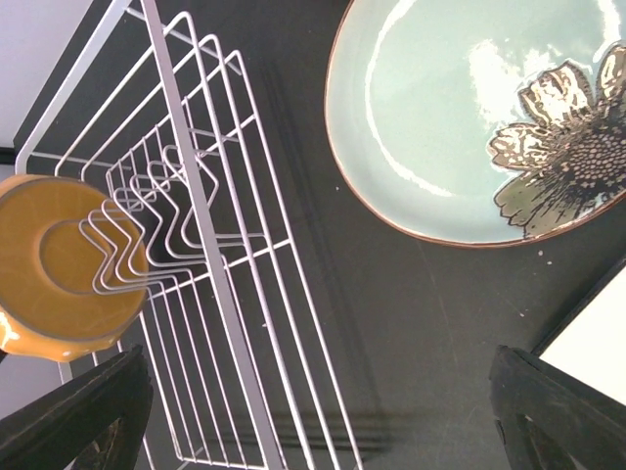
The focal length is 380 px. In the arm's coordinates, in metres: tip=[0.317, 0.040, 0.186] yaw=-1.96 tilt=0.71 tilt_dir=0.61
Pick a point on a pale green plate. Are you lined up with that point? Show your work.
Pale green plate: at (476, 127)
Spot straight below the gripper: (489, 267)
Gap right in the picture ~ -0.007 m
Gap up in the picture ~ 0.086 m
Picture right, in the arm's axes = (cos(yaw), sin(yaw)) = (cos(-1.96), sin(-1.96)) = (-0.379, -0.925)
Picture up, in the arm's axes = (-sin(yaw), cos(yaw)) = (0.925, -0.379)
Move = gap right * picture right + gap up * picture up = -0.007 * (-0.379, -0.925) + 0.086 * (0.925, -0.379) = (0.082, -0.026) m
Target = tip + move = (0.317, 0.040) + (0.082, -0.026) = (0.399, 0.014) m
Length of the move = sqrt(0.082**2 + (-0.026)**2) = 0.086 m
Lined up (within 0.02 m)? 0.086 >= 0.02, so no
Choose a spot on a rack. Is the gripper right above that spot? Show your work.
Rack: at (194, 181)
Spot straight below the gripper: (489, 267)
Gap right in the picture ~ -0.143 m
Gap up in the picture ~ 0.055 m
Picture right, in the arm's axes = (cos(yaw), sin(yaw)) = (cos(-1.96), sin(-1.96)) = (-0.379, -0.925)
Picture up, in the arm's axes = (-sin(yaw), cos(yaw)) = (0.925, -0.379)
Move = gap right * picture right + gap up * picture up = -0.143 * (-0.379, -0.925) + 0.055 * (0.925, -0.379) = (0.105, 0.111) m
Target = tip + move = (0.317, 0.040) + (0.105, 0.111) = (0.422, 0.151) m
Length of the move = sqrt(0.105**2 + 0.111**2) = 0.153 m
Lined up (within 0.02 m)? 0.153 >= 0.02, so no
